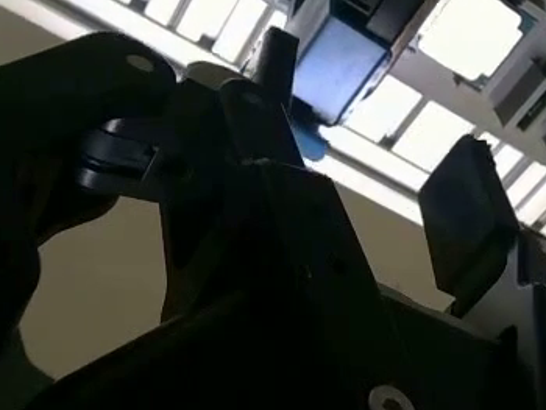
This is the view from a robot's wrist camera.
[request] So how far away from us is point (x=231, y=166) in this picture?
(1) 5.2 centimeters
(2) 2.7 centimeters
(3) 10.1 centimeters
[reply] 3
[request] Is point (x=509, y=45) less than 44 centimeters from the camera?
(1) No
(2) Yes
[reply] 2
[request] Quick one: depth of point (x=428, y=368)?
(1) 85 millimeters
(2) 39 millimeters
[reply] 1
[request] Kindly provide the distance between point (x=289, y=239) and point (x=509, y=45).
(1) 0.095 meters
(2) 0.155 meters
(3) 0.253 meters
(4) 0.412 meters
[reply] 3
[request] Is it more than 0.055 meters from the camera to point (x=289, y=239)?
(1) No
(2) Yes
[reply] 2
